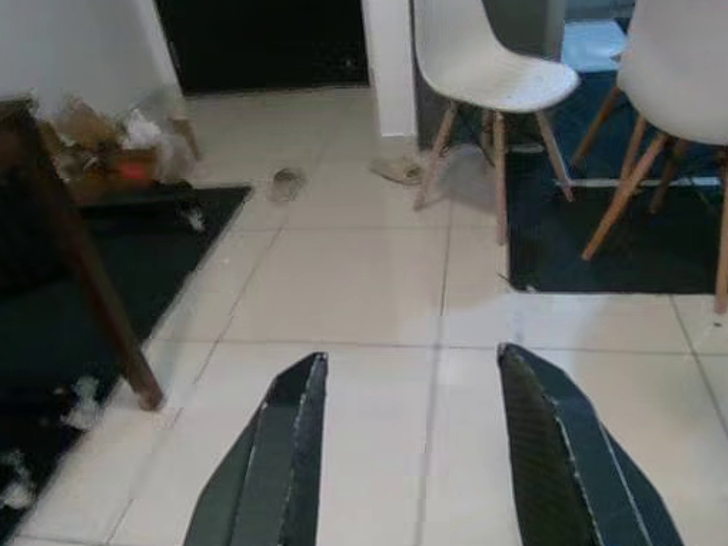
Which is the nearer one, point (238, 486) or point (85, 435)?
point (238, 486)

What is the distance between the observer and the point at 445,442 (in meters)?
1.024

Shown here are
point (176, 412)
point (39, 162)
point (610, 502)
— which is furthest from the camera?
point (176, 412)

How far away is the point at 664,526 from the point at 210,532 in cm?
5.5

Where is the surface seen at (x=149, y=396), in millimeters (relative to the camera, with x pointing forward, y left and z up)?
(1162, 430, -248)

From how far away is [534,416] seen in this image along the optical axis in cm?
8.7

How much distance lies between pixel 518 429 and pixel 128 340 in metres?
1.098

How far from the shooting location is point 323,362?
10.5 cm

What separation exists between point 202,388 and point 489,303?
659 mm

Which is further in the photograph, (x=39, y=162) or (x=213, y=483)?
(x=39, y=162)

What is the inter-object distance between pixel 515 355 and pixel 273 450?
46 mm

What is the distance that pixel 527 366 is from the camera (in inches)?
3.67

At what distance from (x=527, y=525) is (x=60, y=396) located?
1.167 m

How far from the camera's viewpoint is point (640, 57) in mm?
1187

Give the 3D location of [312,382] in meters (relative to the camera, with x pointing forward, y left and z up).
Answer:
(0.095, 0.008, -0.018)

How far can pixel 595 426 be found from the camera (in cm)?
8.0

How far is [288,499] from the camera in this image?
0.238ft

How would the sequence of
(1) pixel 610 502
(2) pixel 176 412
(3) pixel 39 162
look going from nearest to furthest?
(1) pixel 610 502, (3) pixel 39 162, (2) pixel 176 412

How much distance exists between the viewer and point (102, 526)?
3.149 feet

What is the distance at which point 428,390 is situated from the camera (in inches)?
44.60

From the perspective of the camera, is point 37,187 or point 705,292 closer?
point 37,187

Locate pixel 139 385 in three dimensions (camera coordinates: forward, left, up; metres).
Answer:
(1.140, 0.441, -0.221)

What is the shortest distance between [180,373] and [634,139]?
1.295 metres
